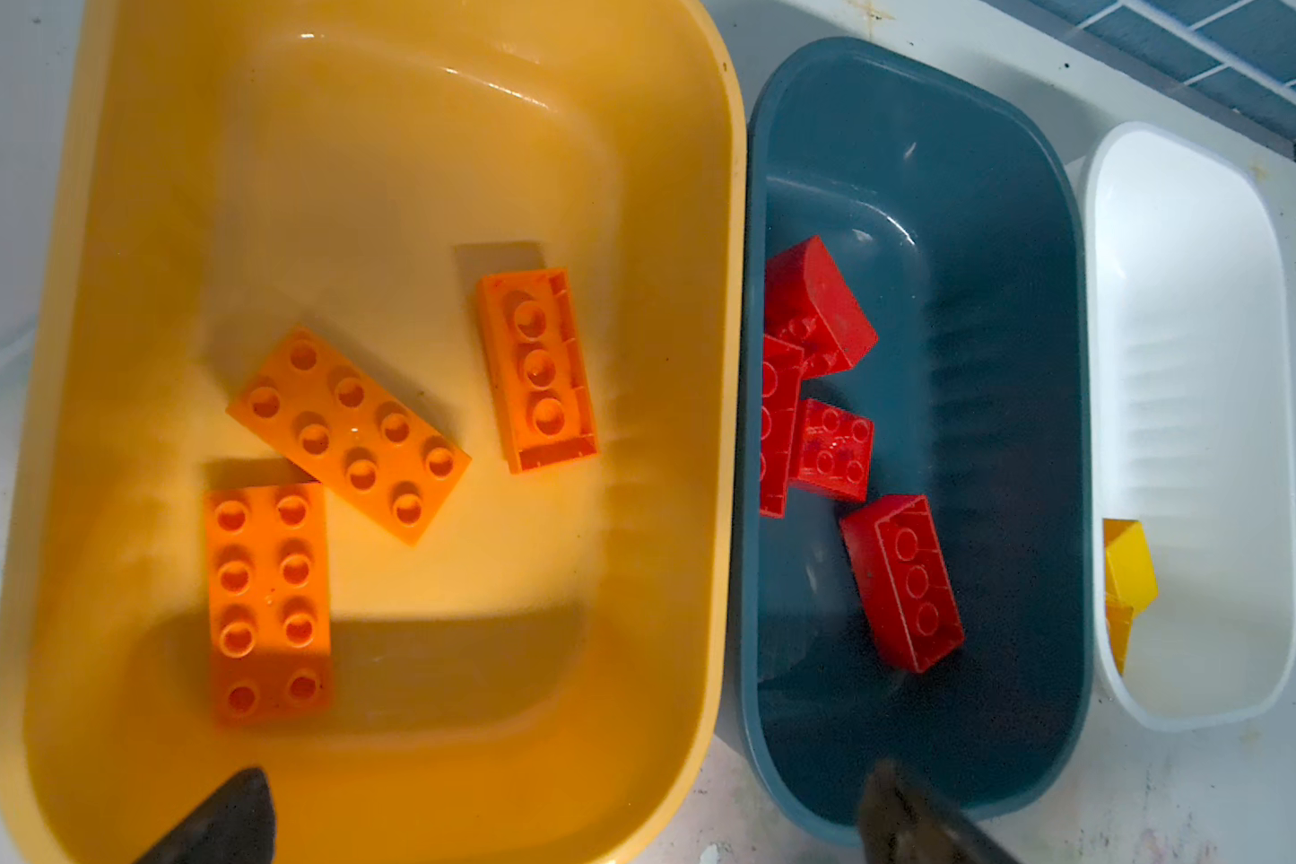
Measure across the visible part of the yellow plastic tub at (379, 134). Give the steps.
Real size ≈ 16.3 cm
Opposite edges: (35, 350), (731, 442)
Size in pixels = √((731 − 35)² + (442 − 350)²) = 702 px
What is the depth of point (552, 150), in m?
0.229
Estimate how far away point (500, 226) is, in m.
0.222
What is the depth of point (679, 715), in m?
0.175
